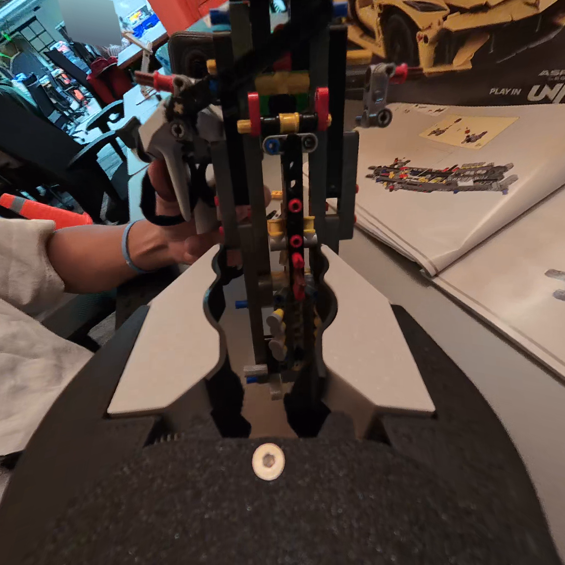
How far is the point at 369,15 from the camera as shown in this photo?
346 mm

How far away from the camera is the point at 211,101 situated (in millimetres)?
104

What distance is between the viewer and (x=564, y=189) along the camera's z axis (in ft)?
0.776

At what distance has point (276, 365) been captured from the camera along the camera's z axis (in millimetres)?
156

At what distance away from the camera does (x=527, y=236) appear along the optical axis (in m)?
0.227

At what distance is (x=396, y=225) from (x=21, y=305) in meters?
0.447

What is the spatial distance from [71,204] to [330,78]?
3.765 m

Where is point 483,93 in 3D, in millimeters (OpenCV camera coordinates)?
(233, -222, 318)

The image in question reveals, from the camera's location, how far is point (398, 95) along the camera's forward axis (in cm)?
39.6

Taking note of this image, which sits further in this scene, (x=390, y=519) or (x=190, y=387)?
(x=190, y=387)

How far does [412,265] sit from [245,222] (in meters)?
0.188

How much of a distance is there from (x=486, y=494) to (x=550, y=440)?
0.560 ft

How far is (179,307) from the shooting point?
9.0 cm

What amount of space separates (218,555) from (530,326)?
0.236 metres

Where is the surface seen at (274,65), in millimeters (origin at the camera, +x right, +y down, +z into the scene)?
(-4, -87, 106)

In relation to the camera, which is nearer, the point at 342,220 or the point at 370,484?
the point at 370,484

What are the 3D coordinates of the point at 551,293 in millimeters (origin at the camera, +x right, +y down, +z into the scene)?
(190, 7, 200)

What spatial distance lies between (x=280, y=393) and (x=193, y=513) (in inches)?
4.73

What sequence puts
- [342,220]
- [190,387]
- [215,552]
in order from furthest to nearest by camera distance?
[342,220] → [190,387] → [215,552]

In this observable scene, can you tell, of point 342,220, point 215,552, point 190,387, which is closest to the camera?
point 215,552

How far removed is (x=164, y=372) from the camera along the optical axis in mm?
70

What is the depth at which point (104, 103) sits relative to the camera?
8.024ft

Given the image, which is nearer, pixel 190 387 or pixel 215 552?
pixel 215 552
